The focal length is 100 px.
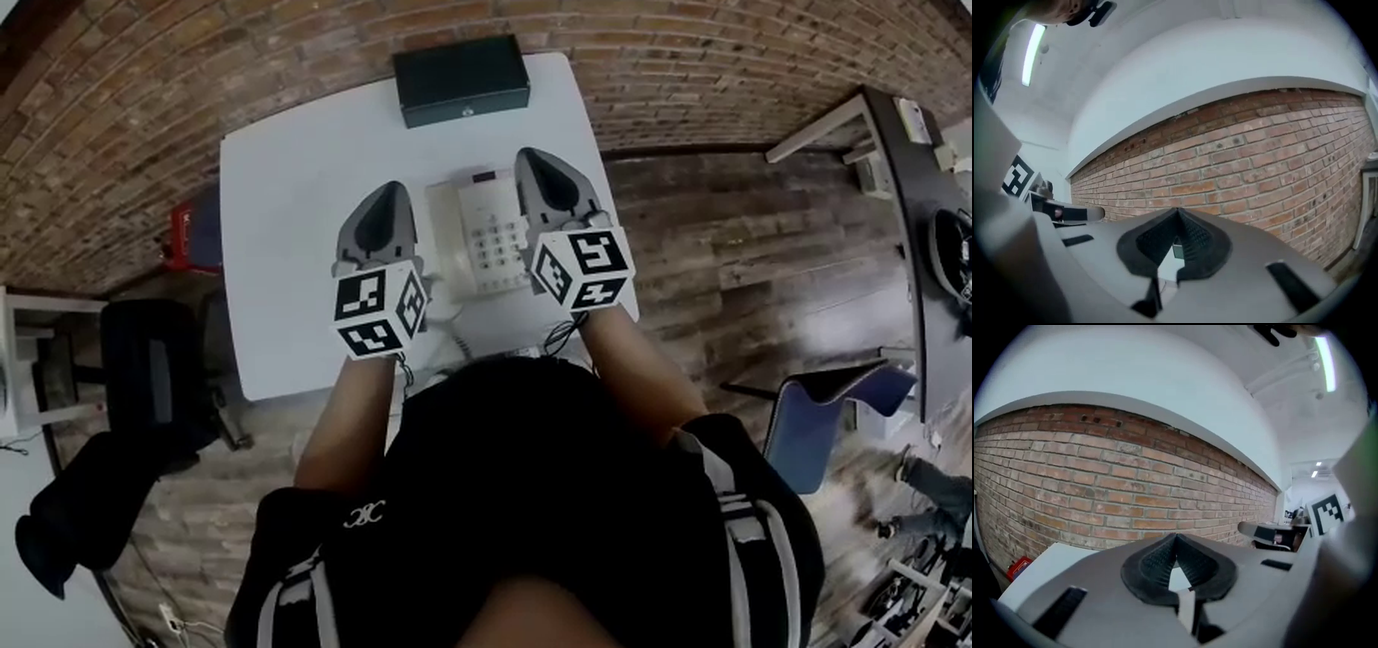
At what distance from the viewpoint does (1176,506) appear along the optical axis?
523mm

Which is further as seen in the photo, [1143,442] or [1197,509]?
[1197,509]

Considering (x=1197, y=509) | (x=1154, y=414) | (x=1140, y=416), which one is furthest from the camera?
(x=1197, y=509)

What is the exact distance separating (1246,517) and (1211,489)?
672 mm

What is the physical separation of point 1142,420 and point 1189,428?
10.09 inches

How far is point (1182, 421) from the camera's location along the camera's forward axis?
16.65 inches

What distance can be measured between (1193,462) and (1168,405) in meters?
0.344

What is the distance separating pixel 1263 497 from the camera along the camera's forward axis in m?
1.153

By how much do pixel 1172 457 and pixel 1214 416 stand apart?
34.6 centimetres

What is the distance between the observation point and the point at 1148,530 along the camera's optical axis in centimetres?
45.3

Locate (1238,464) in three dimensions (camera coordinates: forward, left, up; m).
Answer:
(0.805, -0.591, 0.209)

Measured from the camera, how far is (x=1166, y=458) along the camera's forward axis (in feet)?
1.656

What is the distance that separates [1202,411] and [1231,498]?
0.688 metres

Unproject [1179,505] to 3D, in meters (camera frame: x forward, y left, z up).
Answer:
(0.533, -0.020, -0.109)

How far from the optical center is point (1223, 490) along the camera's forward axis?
27.57 inches

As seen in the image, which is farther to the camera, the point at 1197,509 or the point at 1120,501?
the point at 1197,509

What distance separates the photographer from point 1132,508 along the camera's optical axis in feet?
1.396

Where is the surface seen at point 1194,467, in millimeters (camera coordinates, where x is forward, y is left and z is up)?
(582, -116, 120)

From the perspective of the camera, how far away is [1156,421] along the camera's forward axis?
0.478 m

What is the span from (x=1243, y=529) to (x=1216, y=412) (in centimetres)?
63.3

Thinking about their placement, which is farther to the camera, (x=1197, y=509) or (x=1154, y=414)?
(x=1197, y=509)

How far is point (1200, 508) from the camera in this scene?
1.957 feet

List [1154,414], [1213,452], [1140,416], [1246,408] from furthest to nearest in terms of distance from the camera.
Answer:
1. [1246,408]
2. [1213,452]
3. [1140,416]
4. [1154,414]
